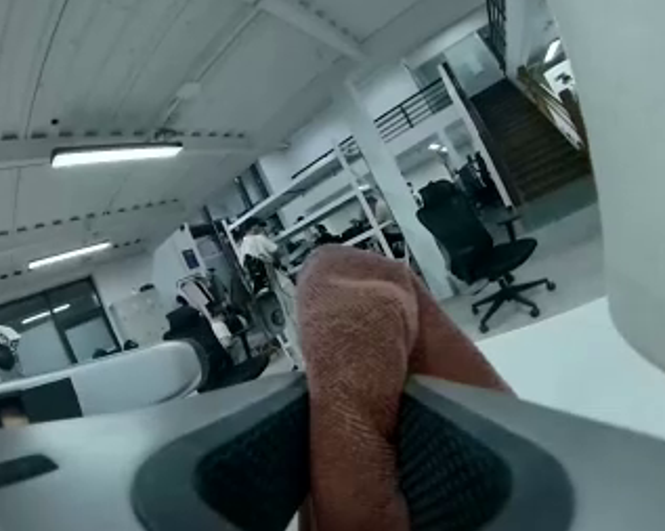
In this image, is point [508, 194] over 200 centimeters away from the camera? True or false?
true

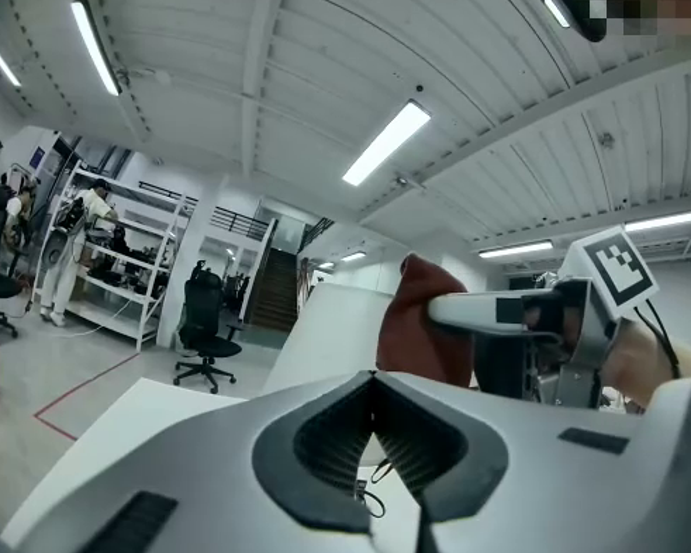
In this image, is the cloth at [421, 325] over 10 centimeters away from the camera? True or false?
true

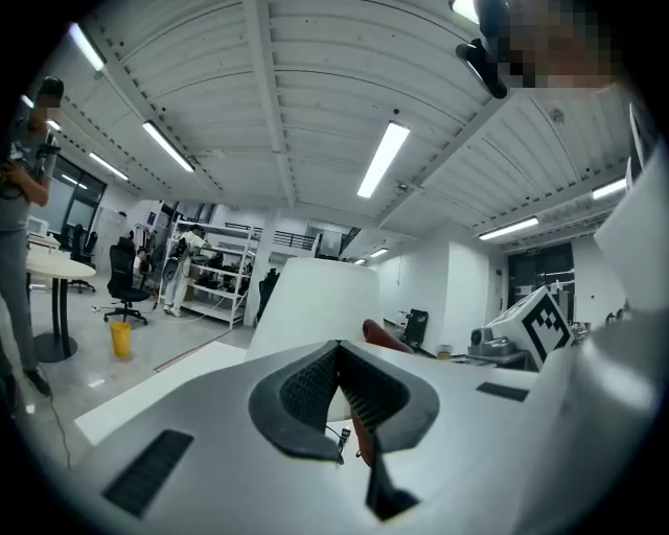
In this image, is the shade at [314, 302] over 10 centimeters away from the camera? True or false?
true

